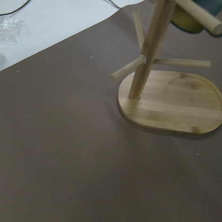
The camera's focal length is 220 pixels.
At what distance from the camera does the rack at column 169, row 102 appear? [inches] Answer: 17.3
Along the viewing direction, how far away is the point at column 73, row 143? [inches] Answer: 15.7
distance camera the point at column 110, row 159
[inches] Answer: 15.4
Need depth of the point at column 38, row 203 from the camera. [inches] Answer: 13.9
